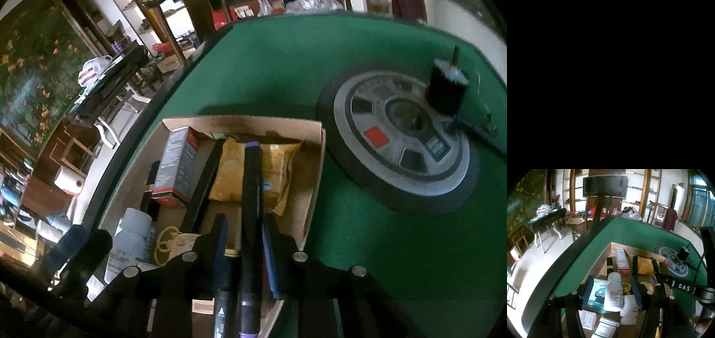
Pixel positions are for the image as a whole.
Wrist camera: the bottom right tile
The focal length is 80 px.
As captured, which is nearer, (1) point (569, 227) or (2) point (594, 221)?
(2) point (594, 221)

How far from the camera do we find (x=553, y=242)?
149.1 cm

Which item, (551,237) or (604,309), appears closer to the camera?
(604,309)

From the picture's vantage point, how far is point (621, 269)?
18.8 centimetres

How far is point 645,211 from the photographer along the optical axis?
1.70m

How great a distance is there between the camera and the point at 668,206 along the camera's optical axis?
4.230 feet

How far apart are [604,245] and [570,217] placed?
61.19 inches

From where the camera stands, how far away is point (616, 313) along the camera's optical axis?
127mm

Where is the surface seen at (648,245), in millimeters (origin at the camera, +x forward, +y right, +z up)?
(334, 167, 52)

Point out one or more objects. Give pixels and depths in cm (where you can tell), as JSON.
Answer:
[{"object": "red-and-grey carton", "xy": [622, 260], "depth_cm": 21.1}, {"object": "teal tissue pack", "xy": [598, 294], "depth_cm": 14.6}, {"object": "yellow key ring", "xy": [626, 288]}, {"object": "white pill bottle", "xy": [613, 294], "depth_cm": 12.5}, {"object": "open cardboard box", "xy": [598, 262], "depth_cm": 20.2}]

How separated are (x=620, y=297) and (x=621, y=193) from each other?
7.041 ft

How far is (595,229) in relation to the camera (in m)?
0.40

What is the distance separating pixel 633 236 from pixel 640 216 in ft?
5.49

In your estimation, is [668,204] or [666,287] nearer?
[666,287]

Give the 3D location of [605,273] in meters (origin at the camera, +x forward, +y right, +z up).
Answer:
(0.209, -0.015, -0.043)

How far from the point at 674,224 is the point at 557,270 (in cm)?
145.2

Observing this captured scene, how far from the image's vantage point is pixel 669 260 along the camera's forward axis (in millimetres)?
275

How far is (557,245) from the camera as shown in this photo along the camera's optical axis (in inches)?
56.41
